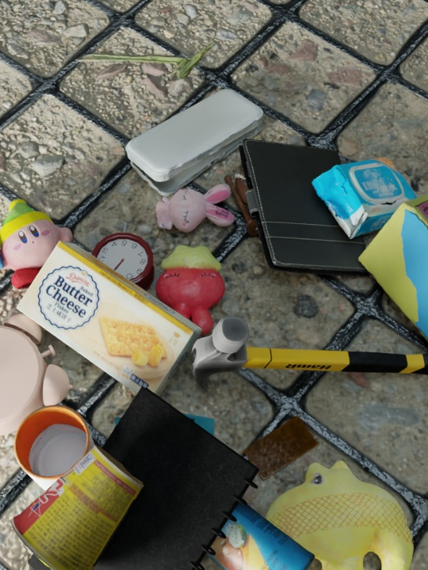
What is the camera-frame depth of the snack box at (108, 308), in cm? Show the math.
Opposite edges: (38, 271), (178, 364)
True size across the view ≈ 20.9 cm
Size in the image = √((178 - 38)² + (364 - 271)²) = 168 px
Focal length ≈ 730 px
Distance from the camera = focal length × true size / size in the image = 730 × 20.9 / 168 = 90.8 cm
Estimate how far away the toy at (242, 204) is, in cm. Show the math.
Opposite edges: (229, 174), (256, 236)
True size across the view ≈ 9.5 cm
Size in the image = √((256 - 229)² + (236 - 174)²) = 68 px
Distance from the camera = focal length × true size / size in the image = 730 × 9.5 / 68 = 102.0 cm
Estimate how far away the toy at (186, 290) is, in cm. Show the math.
Opposite edges: (204, 246), (204, 335)
True size across the view ≈ 11.8 cm
Size in the image = 335 - 246 = 89 px
Distance from the camera = focal length × true size / size in the image = 730 × 11.8 / 89 = 96.8 cm
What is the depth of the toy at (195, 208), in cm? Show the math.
Opposite edges: (155, 208), (230, 196)
True size across the view ≈ 10.5 cm
Size in the image = √((230 - 155)² + (208 - 196)²) = 76 px
Distance from the camera = focal length × true size / size in the image = 730 × 10.5 / 76 = 100.9 cm
